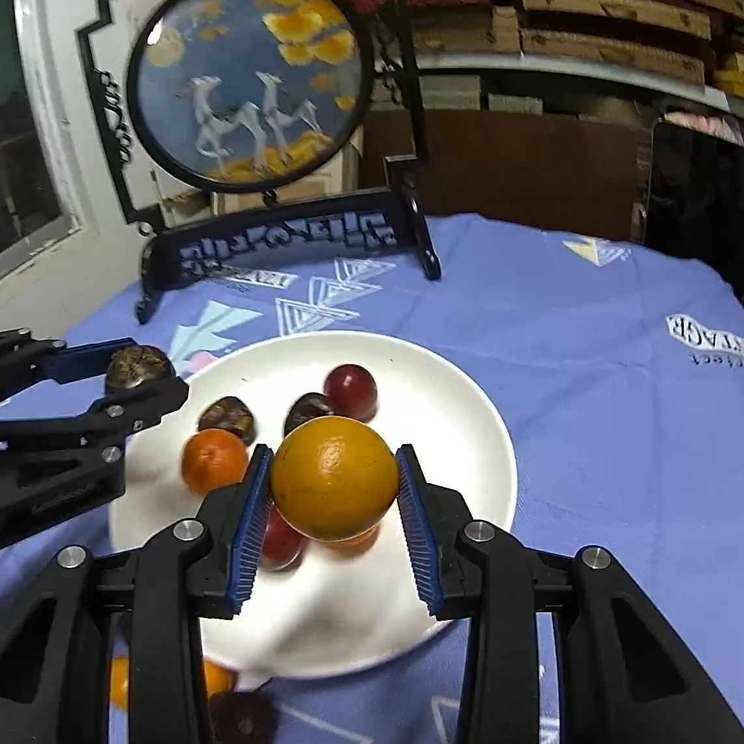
If you stood facing the lens, would the orange at (215, 458) be on your right compared to the yellow-orange round fruit at (334, 470)?

yes

Would a depth camera at this viewpoint give the yellow-orange round fruit at (334, 470) a greater depth reading than the orange at (215, 458)?

no

Suppose the orange at (215, 458) is pushed on its right side, camera view. Does it slide toward the yellow-orange round fruit at (334, 470)?

no

If the two objects were slid sideways until they lined up along the camera's line of sight, which would be blocked from view, the orange at (215, 458) or the yellow-orange round fruit at (334, 470)?

the orange

